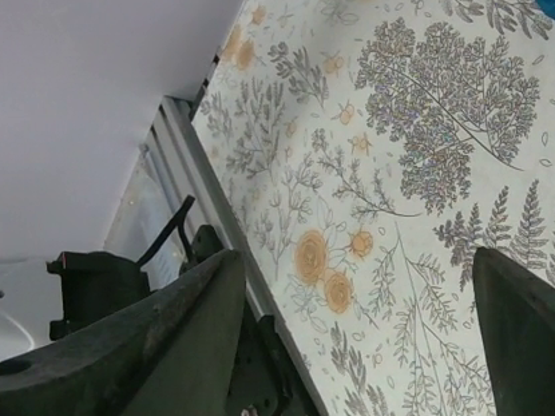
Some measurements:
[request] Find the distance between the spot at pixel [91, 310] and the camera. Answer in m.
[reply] The spot at pixel [91, 310] sits about 0.416 m away.
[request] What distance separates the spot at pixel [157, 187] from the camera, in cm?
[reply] It's about 67.9 cm away.
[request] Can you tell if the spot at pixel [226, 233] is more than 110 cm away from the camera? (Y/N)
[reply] N
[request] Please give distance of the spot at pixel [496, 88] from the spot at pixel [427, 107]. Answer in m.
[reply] Roughly 0.051 m.
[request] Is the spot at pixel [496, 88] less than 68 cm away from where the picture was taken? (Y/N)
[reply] Y
